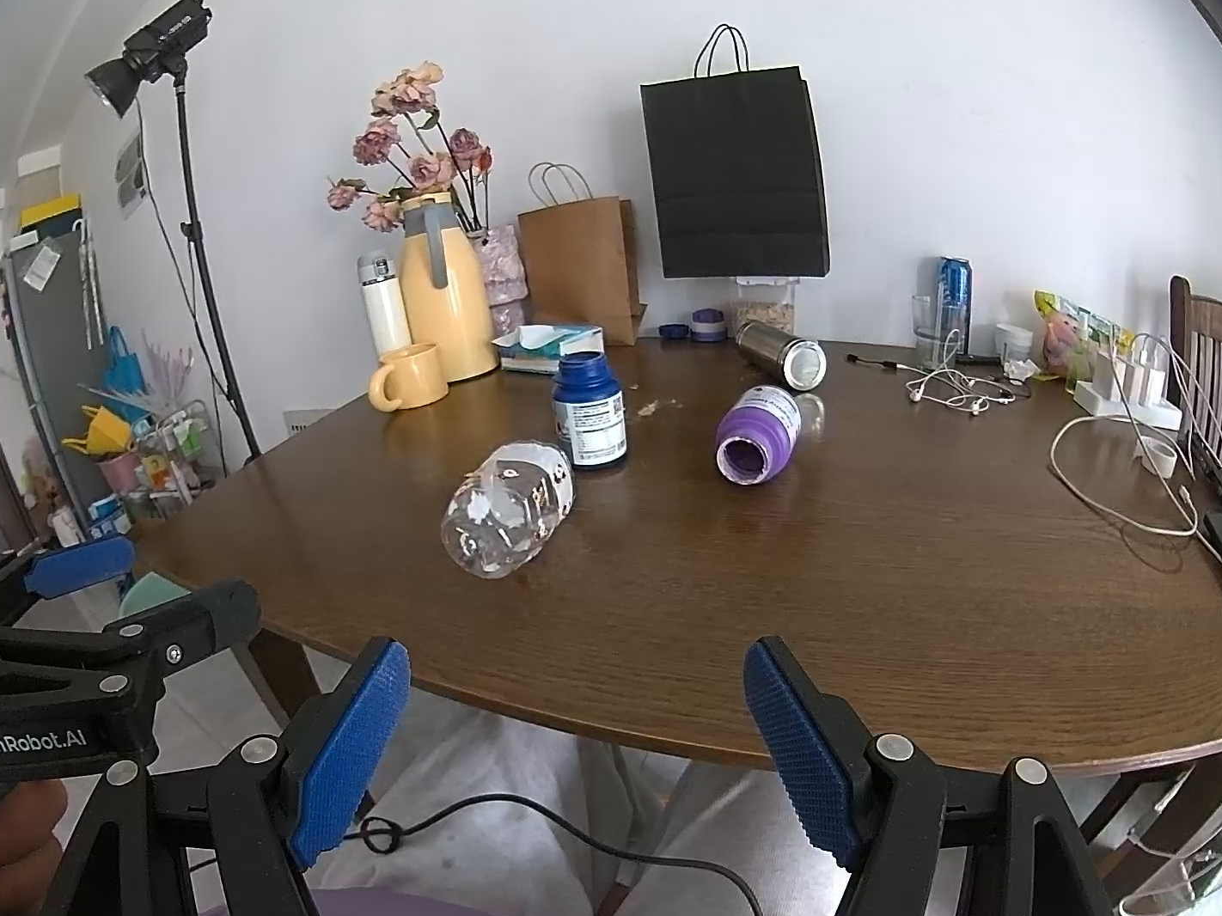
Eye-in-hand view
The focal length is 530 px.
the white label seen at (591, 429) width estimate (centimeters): 6
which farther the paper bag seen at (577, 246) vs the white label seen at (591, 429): paper bag
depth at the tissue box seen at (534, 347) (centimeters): 73
